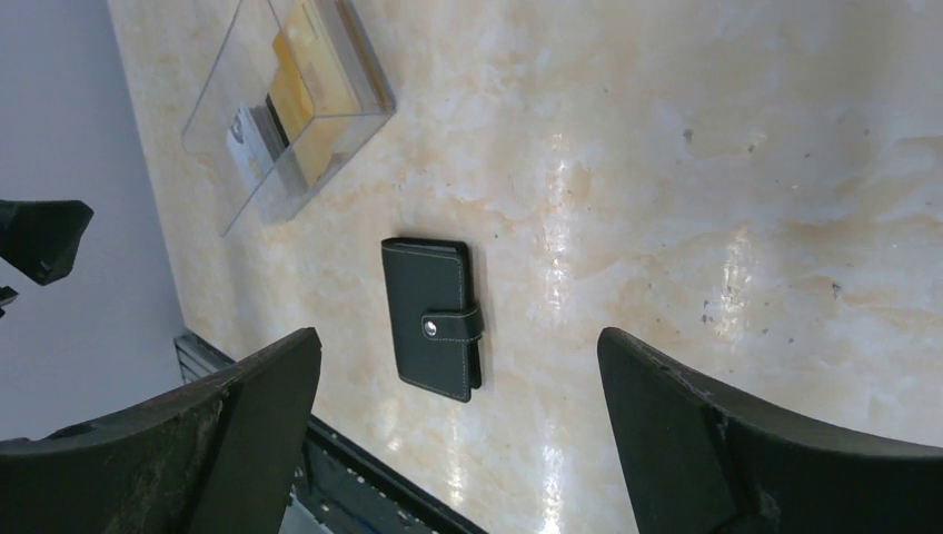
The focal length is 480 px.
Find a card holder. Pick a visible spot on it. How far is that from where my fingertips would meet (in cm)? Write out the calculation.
Where the fingertips would meet: pixel (459, 336), depth ~ 14.9 cm
Card holder: pixel (437, 323), depth ~ 31.9 cm
Forward = object depth - fingertip depth = 31.9 - 14.9 = 17.0 cm
Right of the fingertips ~ -1.9 cm
Down from the fingertips ~ 1.4 cm
Straight-line distance = sqrt(forward**2 + right**2 + down**2) = sqrt(17.0**2 + (-1.9)**2 + 1.4**2) = 17.2 cm
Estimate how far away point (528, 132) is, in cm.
25.8
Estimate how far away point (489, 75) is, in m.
0.265
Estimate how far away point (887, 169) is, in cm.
16.7
